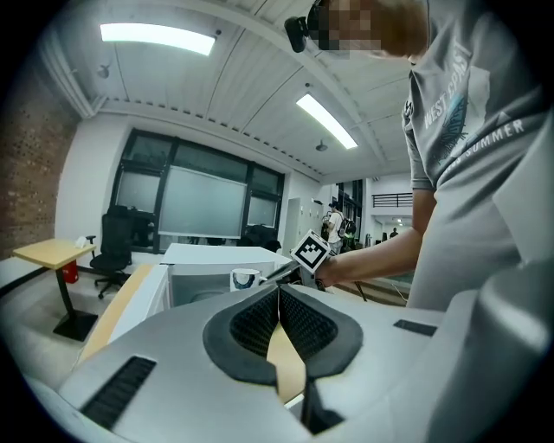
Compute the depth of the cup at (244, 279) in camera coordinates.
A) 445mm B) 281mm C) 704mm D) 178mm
B)
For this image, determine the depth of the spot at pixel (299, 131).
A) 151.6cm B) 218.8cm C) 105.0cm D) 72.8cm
B)
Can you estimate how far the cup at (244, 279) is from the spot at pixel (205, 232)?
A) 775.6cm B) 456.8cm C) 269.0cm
C)
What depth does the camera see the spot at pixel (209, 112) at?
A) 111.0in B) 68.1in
B)
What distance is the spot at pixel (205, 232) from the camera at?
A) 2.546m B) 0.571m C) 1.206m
A)
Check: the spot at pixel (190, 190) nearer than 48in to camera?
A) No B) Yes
A)
